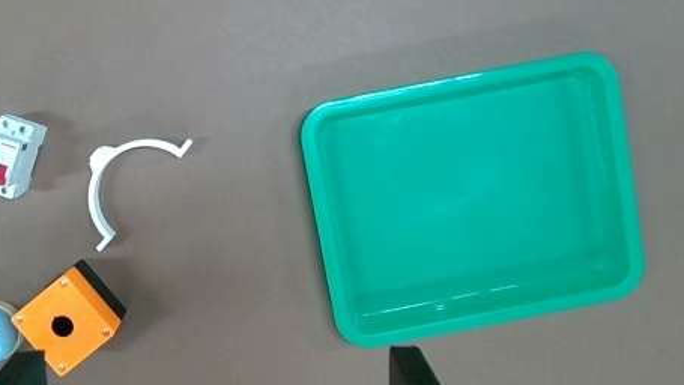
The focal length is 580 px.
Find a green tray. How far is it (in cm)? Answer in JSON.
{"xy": [472, 196], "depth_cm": 62.3}
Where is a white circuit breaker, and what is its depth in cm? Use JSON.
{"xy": [8, 151], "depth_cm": 55.1}
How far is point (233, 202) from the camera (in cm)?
62.3
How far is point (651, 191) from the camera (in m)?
0.625
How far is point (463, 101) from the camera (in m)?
0.616
